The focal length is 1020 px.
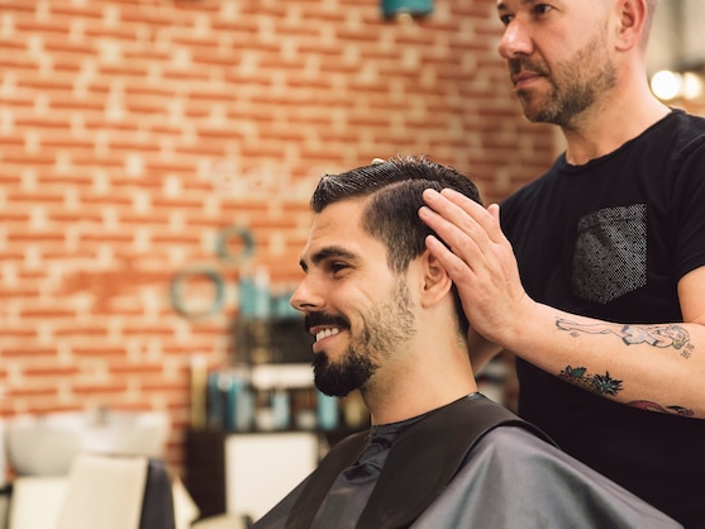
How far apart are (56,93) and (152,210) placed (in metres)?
0.76

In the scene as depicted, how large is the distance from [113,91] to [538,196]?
378 cm

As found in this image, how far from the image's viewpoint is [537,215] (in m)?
1.87

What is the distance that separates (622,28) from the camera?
5.63ft

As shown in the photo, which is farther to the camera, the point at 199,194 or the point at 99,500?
the point at 199,194

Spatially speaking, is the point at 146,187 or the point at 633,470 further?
the point at 146,187

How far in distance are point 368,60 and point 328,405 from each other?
1.99 m

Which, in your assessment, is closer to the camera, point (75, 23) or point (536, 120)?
point (536, 120)

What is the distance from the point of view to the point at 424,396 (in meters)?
1.65

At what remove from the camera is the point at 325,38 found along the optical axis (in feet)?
18.8

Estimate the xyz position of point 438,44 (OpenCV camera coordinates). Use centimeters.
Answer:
(50, -128, 596)

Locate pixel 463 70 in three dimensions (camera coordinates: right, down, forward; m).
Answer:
(0.65, -1.14, 6.01)

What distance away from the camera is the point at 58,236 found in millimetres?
5085

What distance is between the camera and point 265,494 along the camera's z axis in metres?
4.80

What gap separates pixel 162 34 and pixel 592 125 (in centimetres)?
400

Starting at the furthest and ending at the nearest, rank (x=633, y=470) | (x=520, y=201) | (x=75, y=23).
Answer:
1. (x=75, y=23)
2. (x=520, y=201)
3. (x=633, y=470)

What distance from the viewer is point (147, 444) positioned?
13.0ft

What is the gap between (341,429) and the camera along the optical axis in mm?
5183

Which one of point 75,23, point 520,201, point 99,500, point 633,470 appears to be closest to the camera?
point 633,470

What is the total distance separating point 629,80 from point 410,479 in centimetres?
75

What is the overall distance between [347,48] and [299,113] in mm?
482

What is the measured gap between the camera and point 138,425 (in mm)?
4218

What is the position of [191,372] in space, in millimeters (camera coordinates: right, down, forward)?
(-829, 558, 5270)
